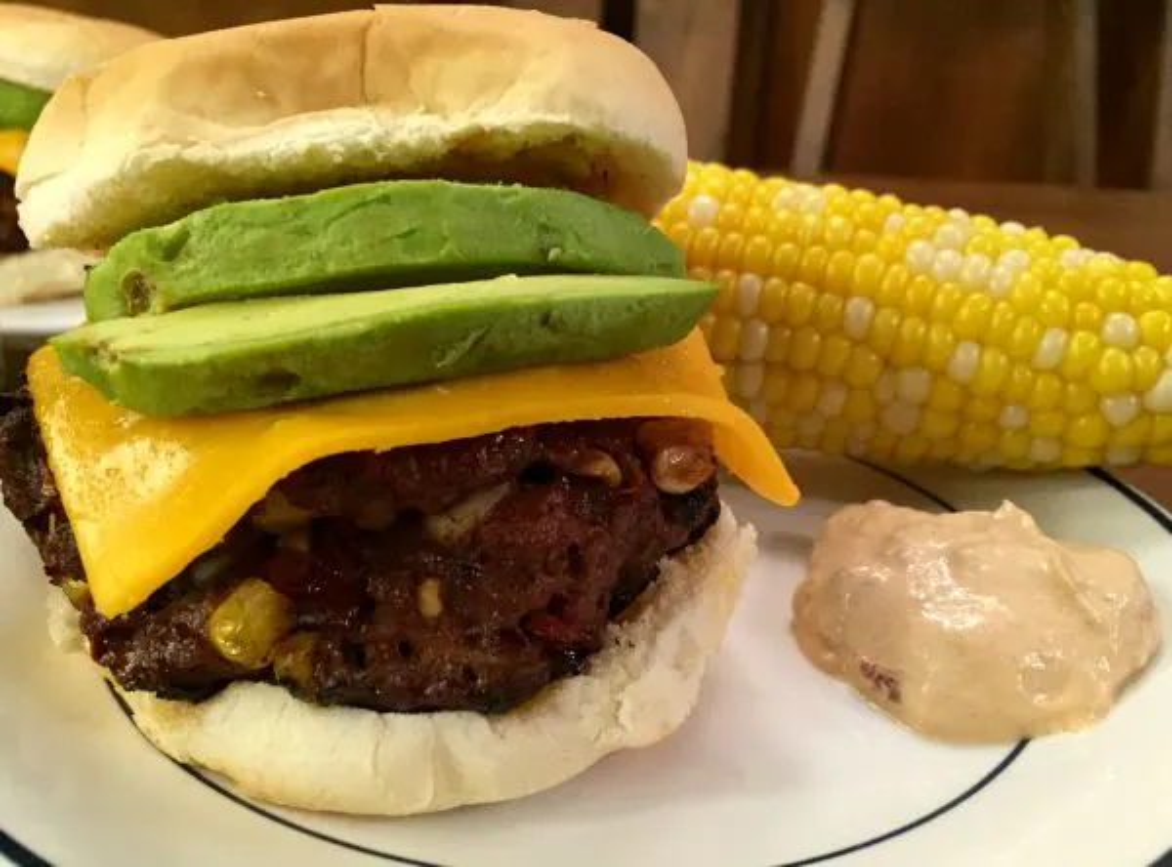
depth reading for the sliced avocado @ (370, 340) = 25.1cm
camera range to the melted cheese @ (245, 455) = 25.7cm
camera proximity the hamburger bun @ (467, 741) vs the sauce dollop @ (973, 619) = the hamburger bun
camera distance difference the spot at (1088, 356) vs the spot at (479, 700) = 8.3cm
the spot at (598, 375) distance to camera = 27.6cm
